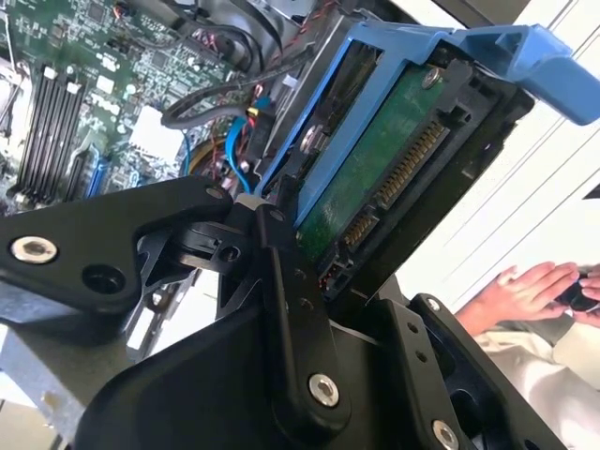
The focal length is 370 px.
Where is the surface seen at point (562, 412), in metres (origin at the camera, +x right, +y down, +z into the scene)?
(0.539, 0.386, 0.751)

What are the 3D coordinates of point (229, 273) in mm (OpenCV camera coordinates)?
(-20, 15, 109)

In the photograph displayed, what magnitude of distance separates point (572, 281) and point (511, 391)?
0.63 metres

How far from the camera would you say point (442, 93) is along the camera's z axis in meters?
0.09

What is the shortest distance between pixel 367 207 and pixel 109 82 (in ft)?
1.09

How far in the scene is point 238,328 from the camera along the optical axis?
0.255ft

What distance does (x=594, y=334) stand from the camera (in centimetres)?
89.4

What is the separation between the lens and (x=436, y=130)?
0.295ft

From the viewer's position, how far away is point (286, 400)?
62 mm

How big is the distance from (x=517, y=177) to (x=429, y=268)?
14.6 cm

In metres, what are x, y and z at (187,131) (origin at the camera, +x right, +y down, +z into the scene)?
(-0.107, -0.089, 0.358)

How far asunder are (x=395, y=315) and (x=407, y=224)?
24 mm

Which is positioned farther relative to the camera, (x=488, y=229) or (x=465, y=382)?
(x=488, y=229)

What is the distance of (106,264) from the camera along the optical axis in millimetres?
69

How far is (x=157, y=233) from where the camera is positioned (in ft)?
0.31

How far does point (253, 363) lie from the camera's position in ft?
0.24

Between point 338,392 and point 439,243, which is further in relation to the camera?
point 439,243

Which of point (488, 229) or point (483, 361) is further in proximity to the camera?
point (488, 229)

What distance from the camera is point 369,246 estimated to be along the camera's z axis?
0.338ft

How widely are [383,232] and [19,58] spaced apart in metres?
0.39

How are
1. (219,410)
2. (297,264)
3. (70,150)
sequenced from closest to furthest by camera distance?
(219,410) → (297,264) → (70,150)

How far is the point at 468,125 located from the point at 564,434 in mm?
908

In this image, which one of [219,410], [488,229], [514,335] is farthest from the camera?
[514,335]
